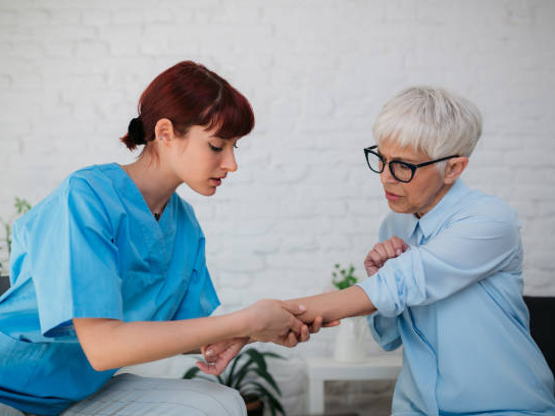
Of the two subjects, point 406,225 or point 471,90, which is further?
point 471,90

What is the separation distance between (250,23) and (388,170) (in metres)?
1.51

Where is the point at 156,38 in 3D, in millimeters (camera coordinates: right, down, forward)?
(-610, -857, 2586)

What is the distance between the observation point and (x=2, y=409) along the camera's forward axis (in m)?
1.12

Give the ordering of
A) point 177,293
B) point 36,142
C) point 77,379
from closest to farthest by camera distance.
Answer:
1. point 77,379
2. point 177,293
3. point 36,142

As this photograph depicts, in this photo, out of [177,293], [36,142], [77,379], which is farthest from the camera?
[36,142]

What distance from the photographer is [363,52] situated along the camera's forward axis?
2611mm

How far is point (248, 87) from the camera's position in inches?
102

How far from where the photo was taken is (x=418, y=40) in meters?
2.62

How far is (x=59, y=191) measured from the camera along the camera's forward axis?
1.15m

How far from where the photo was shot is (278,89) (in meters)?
2.59

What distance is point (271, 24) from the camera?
2.60m

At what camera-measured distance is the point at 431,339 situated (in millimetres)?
1349

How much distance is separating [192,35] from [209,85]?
4.61 ft

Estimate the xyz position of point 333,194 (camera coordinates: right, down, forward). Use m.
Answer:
(0.28, -0.07, 2.59)

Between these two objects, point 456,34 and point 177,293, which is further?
point 456,34

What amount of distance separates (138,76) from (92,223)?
1668 mm

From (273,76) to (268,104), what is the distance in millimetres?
141

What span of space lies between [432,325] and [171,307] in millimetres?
716

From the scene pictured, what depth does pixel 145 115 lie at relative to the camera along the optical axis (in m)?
1.36

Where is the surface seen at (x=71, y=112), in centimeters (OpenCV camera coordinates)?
(-104, -48, 257)

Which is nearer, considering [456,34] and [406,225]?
[406,225]

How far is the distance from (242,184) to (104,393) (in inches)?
56.0
